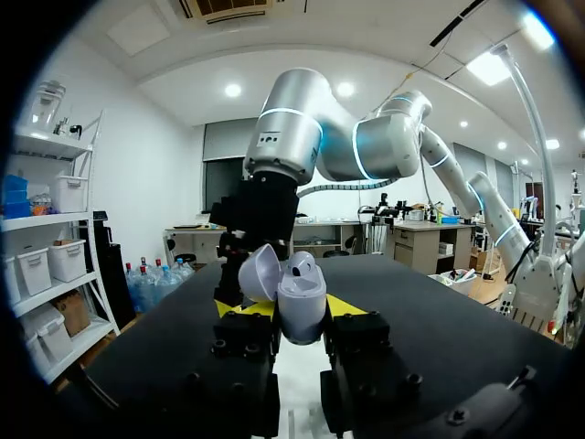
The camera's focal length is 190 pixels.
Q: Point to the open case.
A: (301, 302)
